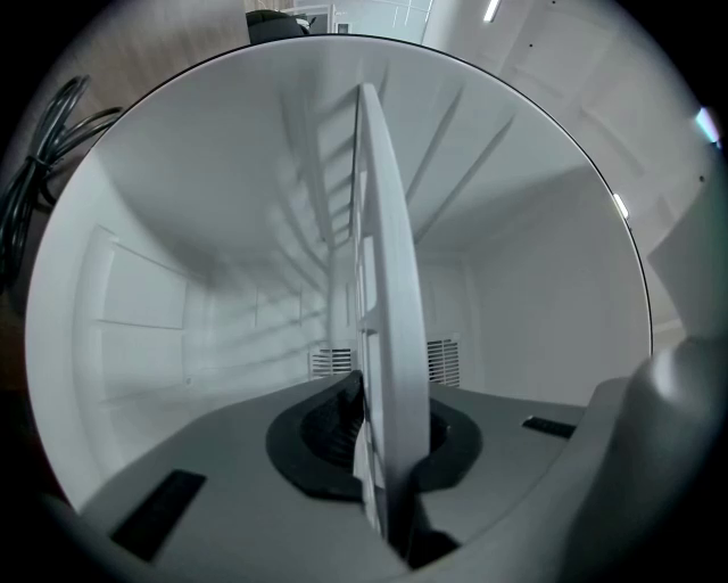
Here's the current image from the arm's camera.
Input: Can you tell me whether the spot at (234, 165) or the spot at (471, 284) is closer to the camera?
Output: The spot at (234, 165).
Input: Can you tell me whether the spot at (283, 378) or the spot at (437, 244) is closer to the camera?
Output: The spot at (283, 378).
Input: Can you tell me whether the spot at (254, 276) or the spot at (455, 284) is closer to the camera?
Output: The spot at (254, 276).
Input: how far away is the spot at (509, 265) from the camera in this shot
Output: 0.162 meters.
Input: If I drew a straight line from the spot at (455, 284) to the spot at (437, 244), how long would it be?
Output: 0.067 meters.
